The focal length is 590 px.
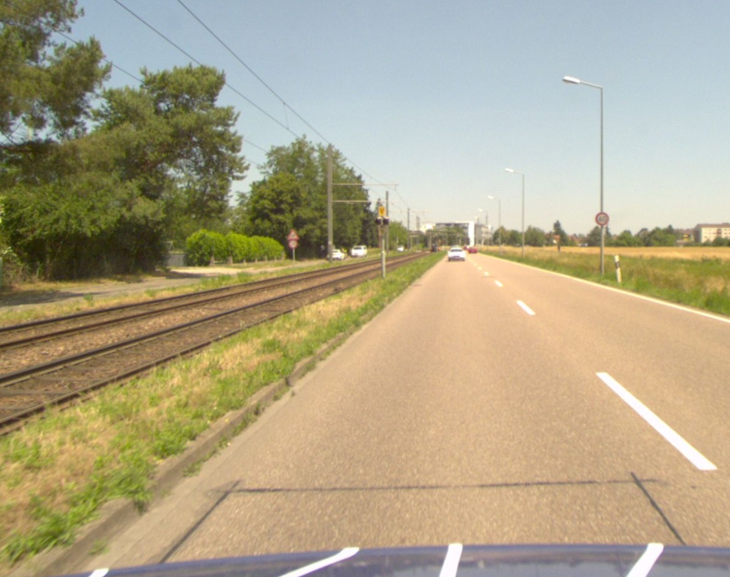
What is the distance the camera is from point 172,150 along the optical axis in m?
34.2

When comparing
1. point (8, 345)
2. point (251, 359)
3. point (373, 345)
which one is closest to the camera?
point (251, 359)

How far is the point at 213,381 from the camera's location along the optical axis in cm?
757

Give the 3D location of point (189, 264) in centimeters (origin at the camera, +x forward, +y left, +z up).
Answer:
(5318, 1419, 219)

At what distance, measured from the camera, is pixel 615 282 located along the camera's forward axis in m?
20.4

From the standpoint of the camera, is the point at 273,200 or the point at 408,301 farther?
the point at 273,200

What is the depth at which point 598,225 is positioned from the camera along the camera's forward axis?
23910 mm

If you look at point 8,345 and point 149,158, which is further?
point 149,158

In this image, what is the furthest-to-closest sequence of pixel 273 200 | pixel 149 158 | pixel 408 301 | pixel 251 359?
pixel 273 200, pixel 149 158, pixel 408 301, pixel 251 359

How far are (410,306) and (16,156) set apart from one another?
16.3 metres

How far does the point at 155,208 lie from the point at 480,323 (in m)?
24.9

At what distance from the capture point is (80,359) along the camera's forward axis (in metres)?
11.5

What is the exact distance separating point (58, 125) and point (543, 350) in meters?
17.1

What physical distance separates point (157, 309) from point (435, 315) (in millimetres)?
9997

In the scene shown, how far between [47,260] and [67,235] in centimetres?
152

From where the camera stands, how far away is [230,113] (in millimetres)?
34552

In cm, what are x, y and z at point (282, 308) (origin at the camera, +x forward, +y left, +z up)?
(1969, 241, -61)

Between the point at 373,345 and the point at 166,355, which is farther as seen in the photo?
the point at 166,355

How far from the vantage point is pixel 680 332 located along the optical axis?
32.6ft

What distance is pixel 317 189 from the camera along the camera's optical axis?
76.7 metres

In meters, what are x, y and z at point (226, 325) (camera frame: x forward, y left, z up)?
(15.60, 3.27, -0.88)

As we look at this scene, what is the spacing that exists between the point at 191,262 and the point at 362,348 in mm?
45682

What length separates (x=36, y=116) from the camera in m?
19.2
